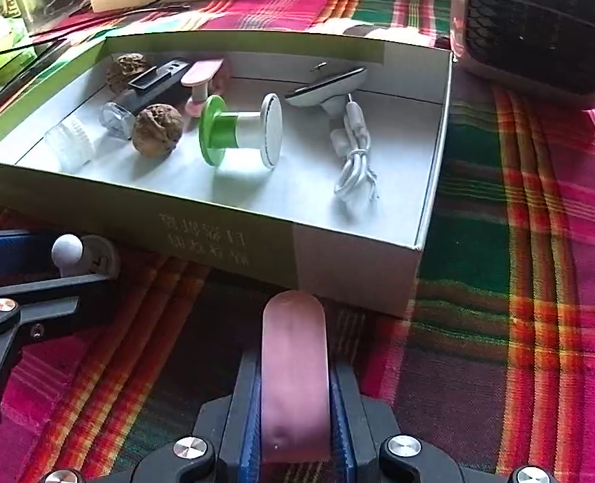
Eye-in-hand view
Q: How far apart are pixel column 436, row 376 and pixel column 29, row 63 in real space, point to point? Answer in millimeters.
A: It's about 478 mm.
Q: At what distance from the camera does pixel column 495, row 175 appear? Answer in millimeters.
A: About 187 mm.
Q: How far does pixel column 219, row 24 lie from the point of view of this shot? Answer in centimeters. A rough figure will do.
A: I'd say 34 cm.
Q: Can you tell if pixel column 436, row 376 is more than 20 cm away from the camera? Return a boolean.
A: false
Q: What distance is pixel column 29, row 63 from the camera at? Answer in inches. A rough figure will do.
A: I'd estimate 14 in.
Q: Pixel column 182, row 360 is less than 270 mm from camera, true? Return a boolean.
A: true
